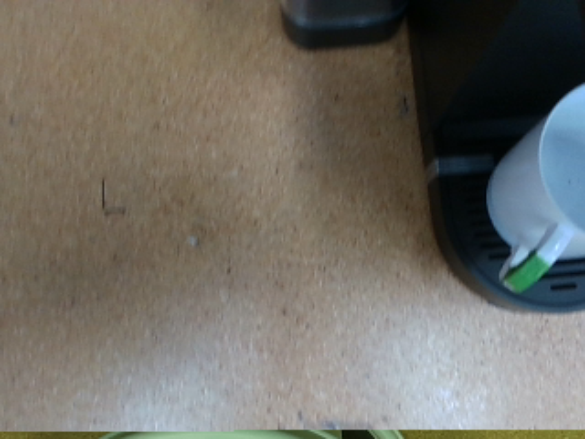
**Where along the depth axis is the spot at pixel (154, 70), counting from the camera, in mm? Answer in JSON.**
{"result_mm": 357}

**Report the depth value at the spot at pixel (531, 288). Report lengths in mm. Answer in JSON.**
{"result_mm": 305}

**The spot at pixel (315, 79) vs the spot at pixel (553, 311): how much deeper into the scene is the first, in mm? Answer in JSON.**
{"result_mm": 50}

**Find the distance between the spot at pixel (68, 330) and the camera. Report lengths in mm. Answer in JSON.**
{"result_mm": 331}

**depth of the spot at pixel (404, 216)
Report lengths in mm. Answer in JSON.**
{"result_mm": 341}

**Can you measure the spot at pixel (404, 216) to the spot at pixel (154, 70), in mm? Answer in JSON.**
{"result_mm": 183}

